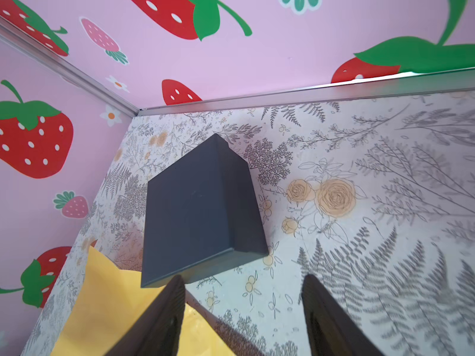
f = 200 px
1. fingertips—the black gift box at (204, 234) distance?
About 107 mm
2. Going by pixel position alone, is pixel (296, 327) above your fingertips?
No
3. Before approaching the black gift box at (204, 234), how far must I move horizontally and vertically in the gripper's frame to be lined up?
Left 37 mm, down 50 mm
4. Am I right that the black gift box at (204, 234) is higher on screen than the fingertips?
Yes
